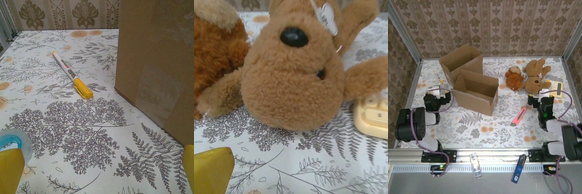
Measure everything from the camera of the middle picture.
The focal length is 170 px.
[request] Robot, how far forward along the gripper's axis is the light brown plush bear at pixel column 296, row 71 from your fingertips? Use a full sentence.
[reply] The forward offset of the light brown plush bear at pixel column 296, row 71 from the gripper's fingertips along the approach axis is 5.9 centimetres.
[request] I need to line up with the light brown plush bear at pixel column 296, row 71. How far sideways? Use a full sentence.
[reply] Measured sideways from the fingers, the position of the light brown plush bear at pixel column 296, row 71 is 1.5 centimetres left.
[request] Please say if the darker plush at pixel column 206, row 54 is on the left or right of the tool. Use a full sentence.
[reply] The side of the gripper that the darker plush at pixel column 206, row 54 is on is the left.
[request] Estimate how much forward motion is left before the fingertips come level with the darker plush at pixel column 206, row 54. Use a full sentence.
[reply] To be level with the darker plush at pixel column 206, row 54, the gripper must still advance 10.5 centimetres.
